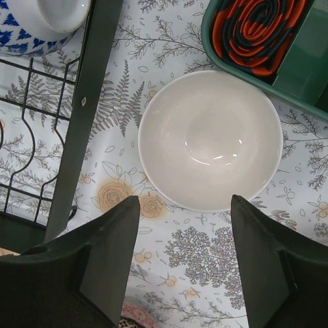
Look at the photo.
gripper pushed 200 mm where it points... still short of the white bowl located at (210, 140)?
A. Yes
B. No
B.

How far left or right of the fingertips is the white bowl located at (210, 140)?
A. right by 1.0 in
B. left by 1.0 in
A.

